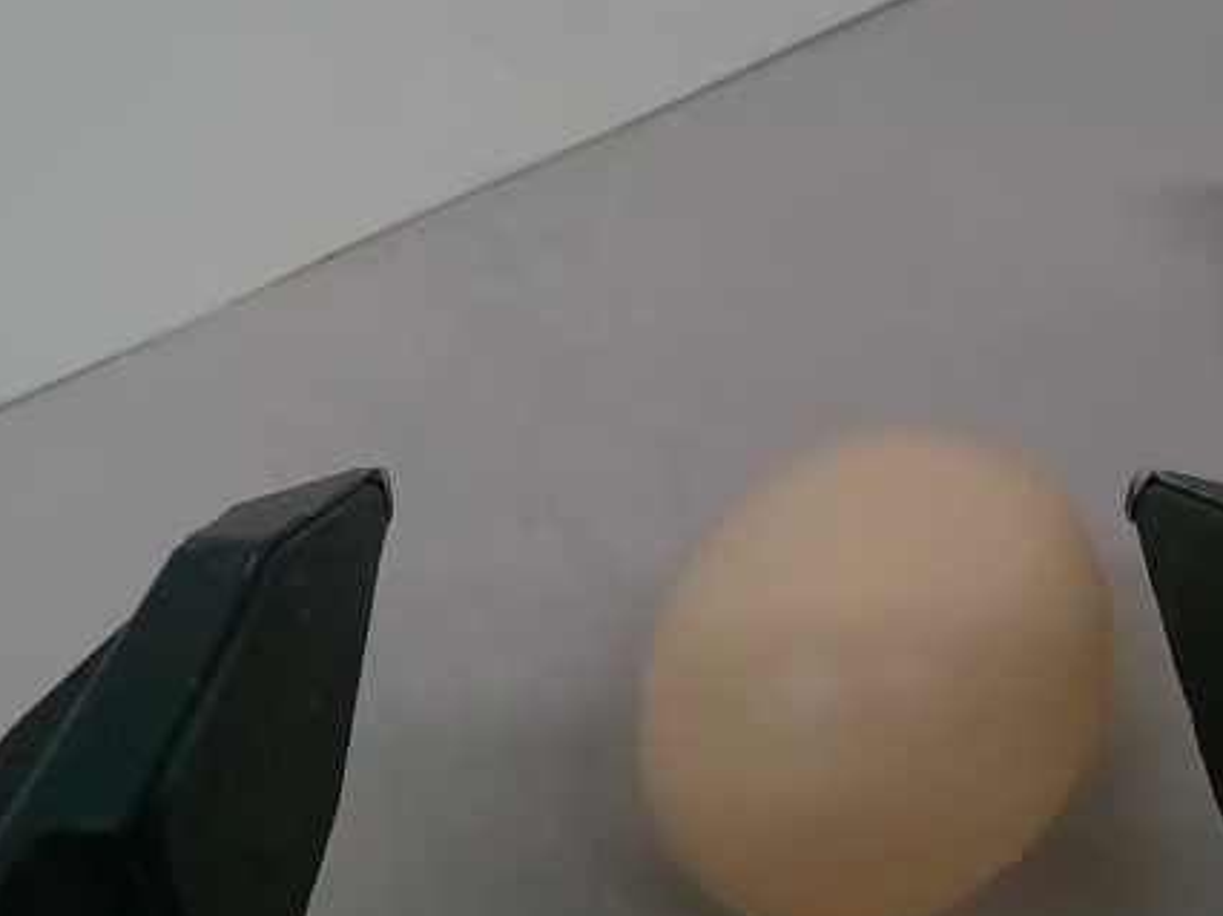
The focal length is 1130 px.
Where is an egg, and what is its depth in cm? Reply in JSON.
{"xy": [879, 679], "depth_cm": 9.2}
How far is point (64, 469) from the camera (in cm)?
14.6
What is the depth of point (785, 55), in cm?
18.4
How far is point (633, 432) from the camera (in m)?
0.144
